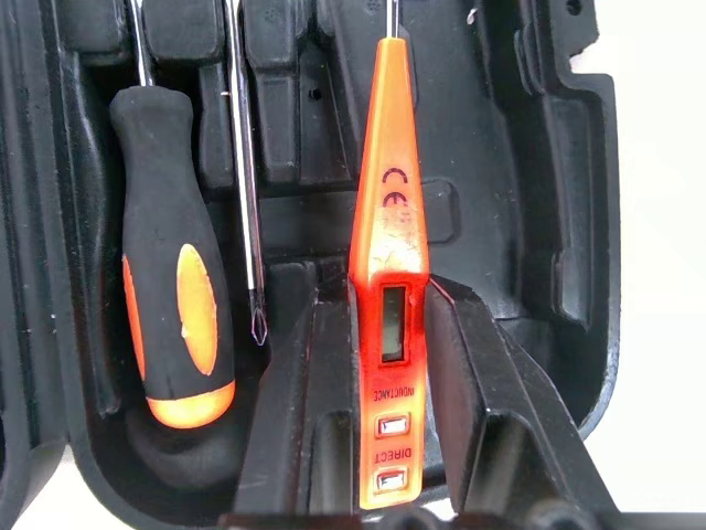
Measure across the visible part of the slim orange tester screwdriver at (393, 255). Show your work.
Actual size ~ 1.7 cm
Edges: (350, 255), (428, 255)
Size in pixels = 428 - 350 = 78 px
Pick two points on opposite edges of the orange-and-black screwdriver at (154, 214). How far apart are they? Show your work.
Actual size ~ 1.9 cm
Edges: (124, 219), (205, 207)
Size in pixels = sqrt((205 - 124)**2 + (219 - 207)**2) = 82 px
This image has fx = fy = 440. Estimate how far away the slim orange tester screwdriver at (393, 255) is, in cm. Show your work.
Distance = focal length * actual size / size in pixels = 440 * 1.7 / 78 = 9.6 cm
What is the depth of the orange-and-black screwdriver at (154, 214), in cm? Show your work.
Distance = focal length * actual size / size in pixels = 440 * 1.9 / 82 = 10.2 cm
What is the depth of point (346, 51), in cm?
11.0
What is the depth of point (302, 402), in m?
0.06
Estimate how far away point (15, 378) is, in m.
0.09
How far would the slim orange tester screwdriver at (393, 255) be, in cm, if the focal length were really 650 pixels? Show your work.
Distance = focal length * actual size / size in pixels = 650 * 1.7 / 78 = 14.2 cm
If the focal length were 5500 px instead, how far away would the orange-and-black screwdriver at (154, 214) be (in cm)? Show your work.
Distance = focal length * actual size / size in pixels = 5500 * 1.9 / 82 = 127.4 cm
